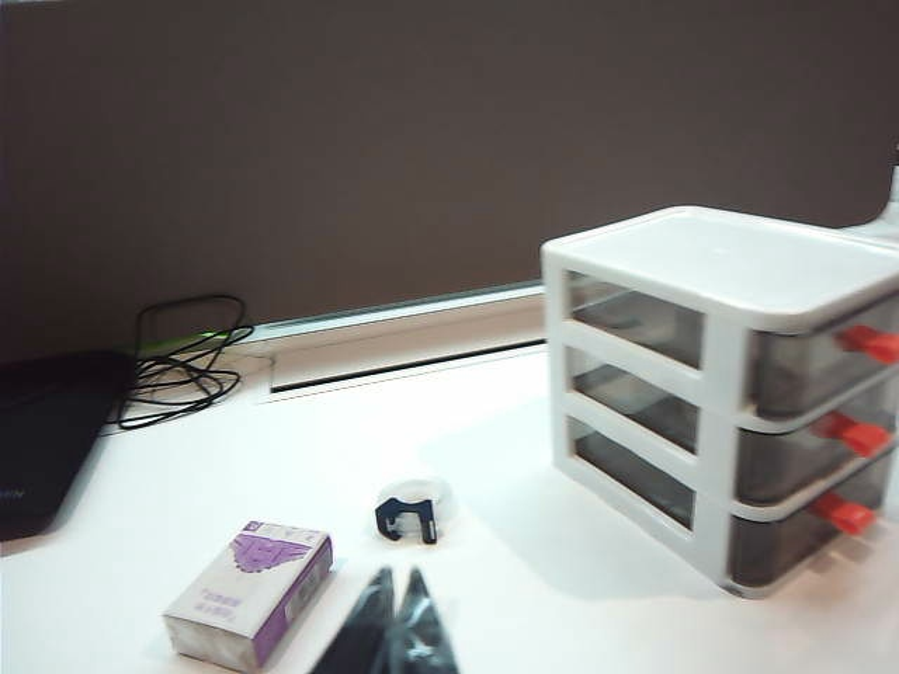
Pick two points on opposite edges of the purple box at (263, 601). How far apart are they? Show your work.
Actual span ≈ 5.5 cm
Opposite edges: (210, 563), (294, 623)
Apparent span = √((294 - 210)² + (623 - 563)²) = 103 px
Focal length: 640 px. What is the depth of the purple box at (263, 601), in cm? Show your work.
Depth = focal length · actual span / apparent span = 640 · 5.5 / 103 = 34.2 cm
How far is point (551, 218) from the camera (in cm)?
70.6
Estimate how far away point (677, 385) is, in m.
0.32
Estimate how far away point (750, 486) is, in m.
0.30
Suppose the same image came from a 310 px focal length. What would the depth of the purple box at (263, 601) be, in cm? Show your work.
Depth = focal length · actual span / apparent span = 310 · 5.5 / 103 = 16.6 cm
